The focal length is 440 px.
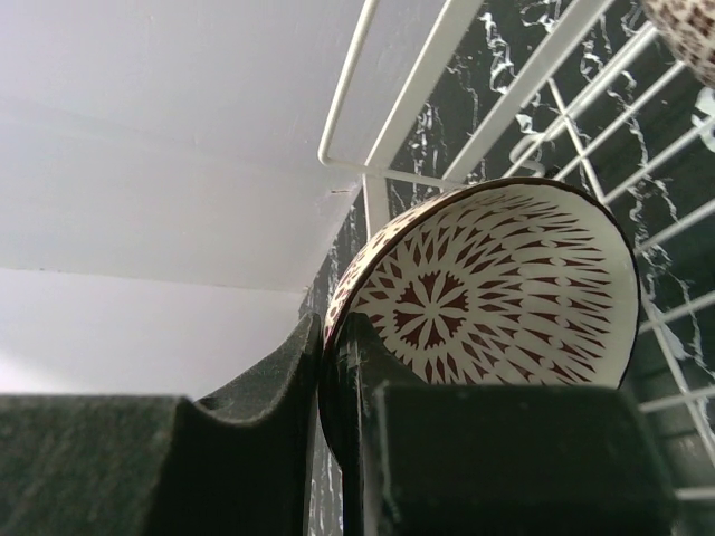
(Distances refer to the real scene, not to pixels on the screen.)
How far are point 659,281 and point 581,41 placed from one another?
0.152 metres

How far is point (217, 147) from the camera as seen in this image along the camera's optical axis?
1.938ft

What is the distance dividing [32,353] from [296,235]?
51.6 cm

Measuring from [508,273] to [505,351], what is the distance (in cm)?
3.4

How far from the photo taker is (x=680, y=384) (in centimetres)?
18.1

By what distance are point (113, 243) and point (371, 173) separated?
683 millimetres

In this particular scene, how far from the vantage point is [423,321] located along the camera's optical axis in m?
0.177

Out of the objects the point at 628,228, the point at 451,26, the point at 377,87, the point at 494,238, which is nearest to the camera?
the point at 494,238

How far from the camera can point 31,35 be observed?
442 mm

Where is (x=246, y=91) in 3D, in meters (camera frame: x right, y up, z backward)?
(-0.131, 0.212, -0.513)

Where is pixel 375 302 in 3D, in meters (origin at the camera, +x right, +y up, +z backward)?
(0.007, -0.011, -0.166)

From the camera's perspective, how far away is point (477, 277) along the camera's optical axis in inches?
6.86

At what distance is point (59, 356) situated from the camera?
786 millimetres

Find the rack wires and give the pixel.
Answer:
(497, 106)

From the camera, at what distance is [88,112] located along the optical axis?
52.9 cm

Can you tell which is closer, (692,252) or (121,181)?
(692,252)

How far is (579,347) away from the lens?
0.173 meters

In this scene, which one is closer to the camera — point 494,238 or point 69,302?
point 494,238
